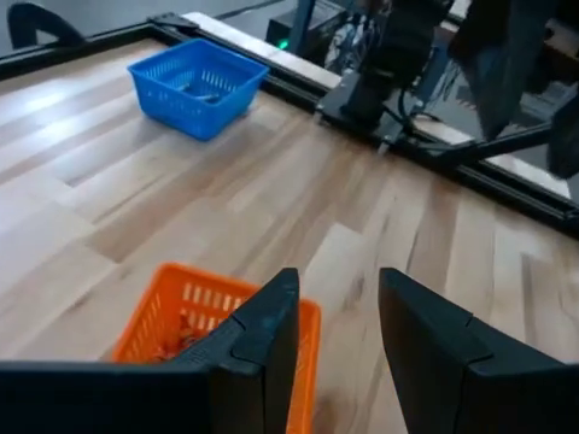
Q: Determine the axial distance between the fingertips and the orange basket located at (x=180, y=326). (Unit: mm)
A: 138 mm
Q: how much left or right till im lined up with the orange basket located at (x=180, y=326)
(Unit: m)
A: 0.101 m to the left
